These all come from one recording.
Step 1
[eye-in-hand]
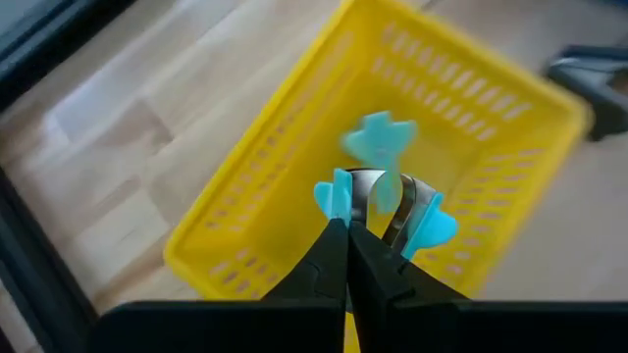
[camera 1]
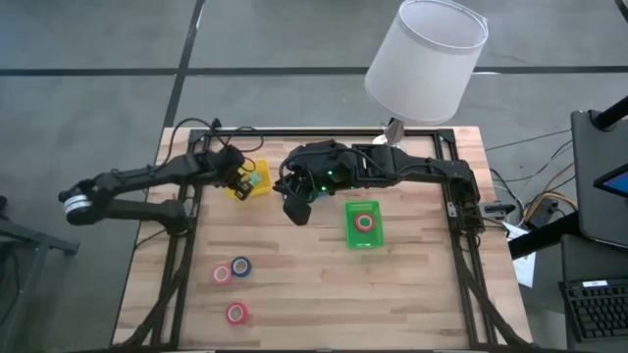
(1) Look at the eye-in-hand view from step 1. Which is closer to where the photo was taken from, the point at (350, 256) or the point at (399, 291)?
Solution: the point at (399, 291)
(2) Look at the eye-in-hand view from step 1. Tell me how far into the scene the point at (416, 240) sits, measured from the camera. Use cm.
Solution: 12.9 centimeters
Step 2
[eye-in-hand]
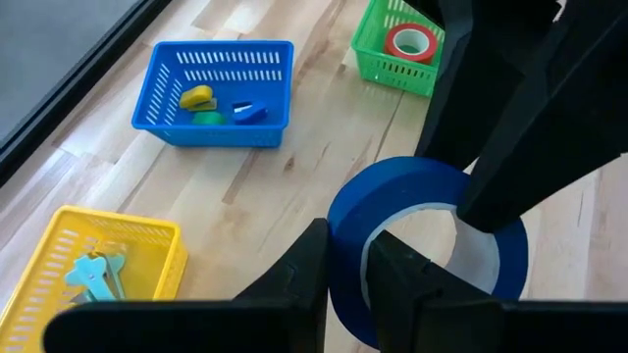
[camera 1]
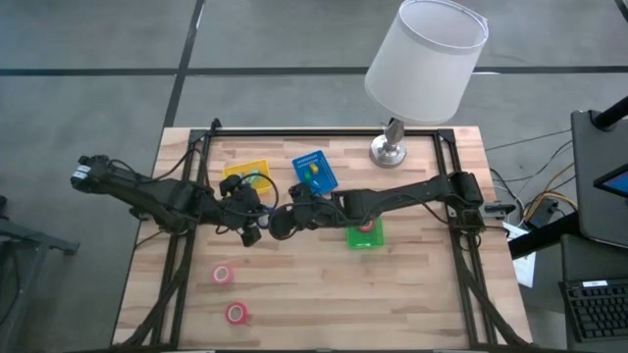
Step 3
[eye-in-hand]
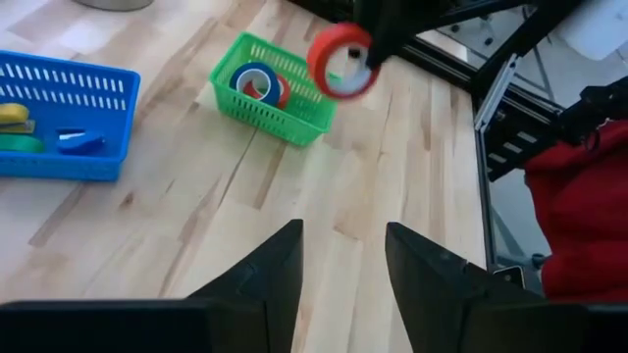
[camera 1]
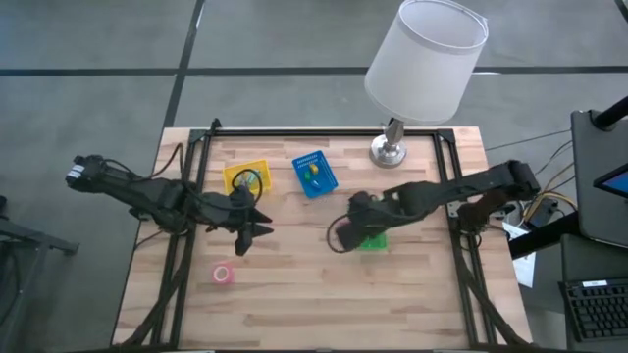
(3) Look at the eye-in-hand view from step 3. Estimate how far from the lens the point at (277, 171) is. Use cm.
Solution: 44.3 centimeters
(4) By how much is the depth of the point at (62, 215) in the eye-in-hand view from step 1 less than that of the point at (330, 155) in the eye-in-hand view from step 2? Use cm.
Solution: 14.8 centimeters
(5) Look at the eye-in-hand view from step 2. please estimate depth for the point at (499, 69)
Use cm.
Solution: 12.4 centimeters
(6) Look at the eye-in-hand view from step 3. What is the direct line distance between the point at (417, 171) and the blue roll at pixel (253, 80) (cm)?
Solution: 31.4 centimeters
